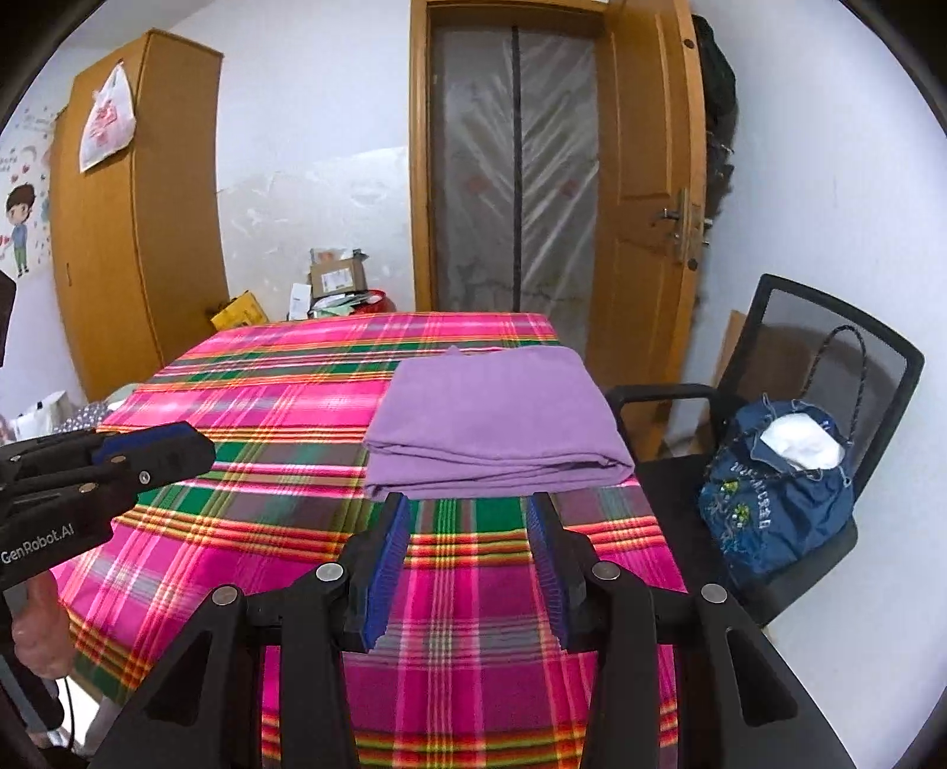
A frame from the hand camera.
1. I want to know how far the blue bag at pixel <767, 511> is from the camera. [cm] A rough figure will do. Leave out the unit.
42
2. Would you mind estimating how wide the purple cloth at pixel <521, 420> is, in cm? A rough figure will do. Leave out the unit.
22
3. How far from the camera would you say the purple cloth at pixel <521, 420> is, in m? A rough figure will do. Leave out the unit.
0.31
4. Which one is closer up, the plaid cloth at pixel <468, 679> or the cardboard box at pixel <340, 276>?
plaid cloth
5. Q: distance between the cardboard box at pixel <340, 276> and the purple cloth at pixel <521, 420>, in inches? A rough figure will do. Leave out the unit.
51
